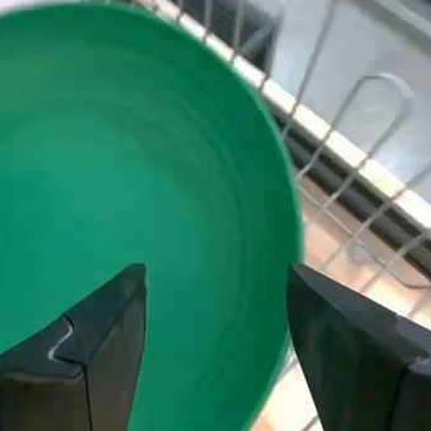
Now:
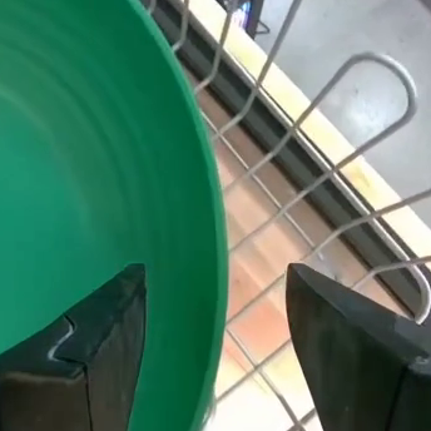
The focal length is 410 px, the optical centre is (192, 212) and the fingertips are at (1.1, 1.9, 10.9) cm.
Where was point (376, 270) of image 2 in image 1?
[402, 247]
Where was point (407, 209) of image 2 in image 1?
[411, 192]
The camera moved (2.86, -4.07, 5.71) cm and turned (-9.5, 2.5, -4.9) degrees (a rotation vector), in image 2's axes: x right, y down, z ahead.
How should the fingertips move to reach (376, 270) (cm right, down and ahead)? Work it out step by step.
Match in image 1: (402, 247)
Lens distortion: small
Corrected for the turn = (402, 247) rotated by (9.5, -2.5, 4.9) degrees = (378, 196)
Shift in y = 196 − 270 = -74 px
Pixels from centre = 196 − 212 = -16 px
Depth = (focal length × move down − pixels from centre × move ahead) / shift = (410 × (-4.07) − (-16) × 5.71) / (-74) = (-1668.7 − (-91.36)) / (-74) = -1577.34 / (-74) = 21.3 cm
Right of the camera = (x − centre x) × depth / focal length = (376 − 192) × 21.3 / 410 = 9.6 cm
Down from the camera = (y − centre y) × depth / focal length = (270 − 212) × 21.3 / 410 = 3.0 cm
Offset = (right, down, depth) − fingertips = (9.6, 3.0, 21.3) − (1.1, 1.9, 10.9) = (8.5, 1.1, 10.4) cm
If I closed now, would that point be between the fingertips? no
